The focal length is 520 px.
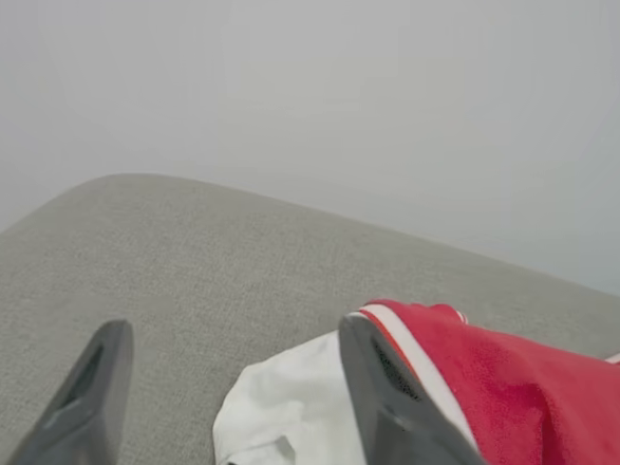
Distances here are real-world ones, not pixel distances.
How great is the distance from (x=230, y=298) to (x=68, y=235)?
144 millimetres

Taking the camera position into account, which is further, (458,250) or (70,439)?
(458,250)

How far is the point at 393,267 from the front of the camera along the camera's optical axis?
0.418 m

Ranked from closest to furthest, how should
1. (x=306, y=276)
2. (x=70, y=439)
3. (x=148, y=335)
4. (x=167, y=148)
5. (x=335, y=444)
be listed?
(x=70, y=439) < (x=335, y=444) < (x=148, y=335) < (x=306, y=276) < (x=167, y=148)

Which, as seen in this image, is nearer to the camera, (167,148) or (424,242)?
(424,242)

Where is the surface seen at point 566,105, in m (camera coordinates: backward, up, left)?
(-0.567, 0.129, -0.258)

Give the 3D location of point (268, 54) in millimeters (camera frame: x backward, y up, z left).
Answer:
(-587, 198, 48)

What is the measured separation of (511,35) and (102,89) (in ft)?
1.546

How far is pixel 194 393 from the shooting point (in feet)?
0.856

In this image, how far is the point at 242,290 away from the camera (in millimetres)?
348

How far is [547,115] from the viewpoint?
574 mm

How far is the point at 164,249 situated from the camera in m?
0.377

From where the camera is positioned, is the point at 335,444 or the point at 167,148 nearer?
the point at 335,444

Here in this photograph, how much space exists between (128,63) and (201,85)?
0.099 m

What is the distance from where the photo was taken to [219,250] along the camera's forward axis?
1.271ft

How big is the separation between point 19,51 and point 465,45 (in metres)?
0.545

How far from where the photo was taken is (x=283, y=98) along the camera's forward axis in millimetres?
605

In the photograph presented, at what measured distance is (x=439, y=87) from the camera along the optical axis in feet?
1.888

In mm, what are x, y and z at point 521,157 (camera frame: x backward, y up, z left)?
(-596, 79, -224)

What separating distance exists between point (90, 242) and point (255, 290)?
13.2 centimetres

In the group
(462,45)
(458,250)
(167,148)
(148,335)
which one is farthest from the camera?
(167,148)

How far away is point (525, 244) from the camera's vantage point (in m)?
0.637

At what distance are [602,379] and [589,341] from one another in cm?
14.5
